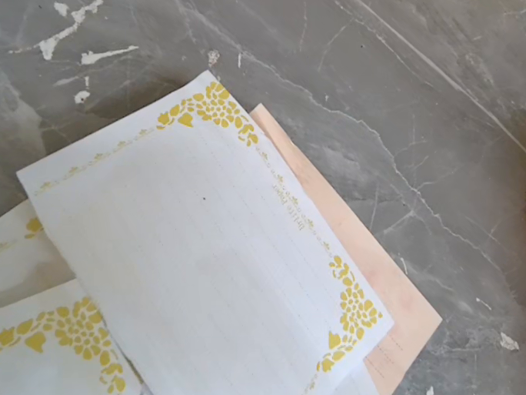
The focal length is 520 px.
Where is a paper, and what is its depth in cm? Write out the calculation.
Pixel: (246, 315)
Edge pixels: (125, 348), (322, 218)
Size in pixels = sqrt((322 - 125)^2 + (348 - 218)^2) = 236 px
Real size ≈ 10.1 cm
Distance from the camera = focal length * real size / size in pixels = 520 * 10.1 / 236 = 22.3 cm
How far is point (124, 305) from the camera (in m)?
0.193
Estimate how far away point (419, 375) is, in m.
0.266
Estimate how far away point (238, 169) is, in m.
0.238
